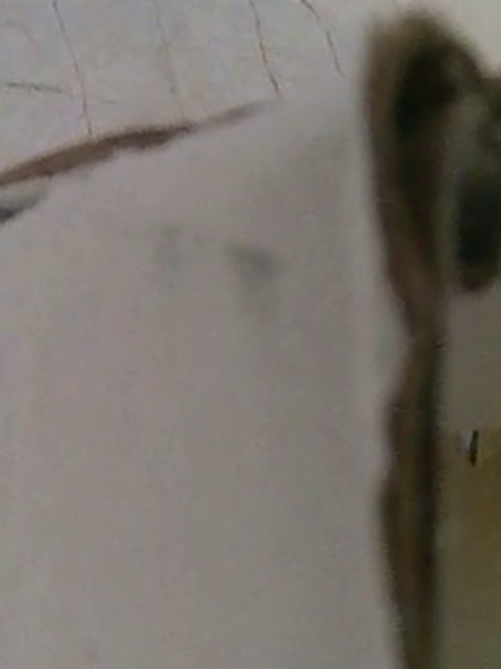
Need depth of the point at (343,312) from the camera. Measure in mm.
113 mm
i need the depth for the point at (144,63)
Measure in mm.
143 mm
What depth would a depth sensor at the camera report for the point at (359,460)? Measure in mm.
105 mm
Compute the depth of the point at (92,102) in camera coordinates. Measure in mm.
140 mm
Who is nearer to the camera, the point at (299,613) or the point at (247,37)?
the point at (299,613)
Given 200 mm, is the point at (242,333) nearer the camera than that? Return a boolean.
true
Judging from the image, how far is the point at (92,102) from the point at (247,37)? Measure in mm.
25 mm
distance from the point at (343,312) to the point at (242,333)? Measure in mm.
11 mm
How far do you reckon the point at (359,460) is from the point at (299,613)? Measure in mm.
17 mm
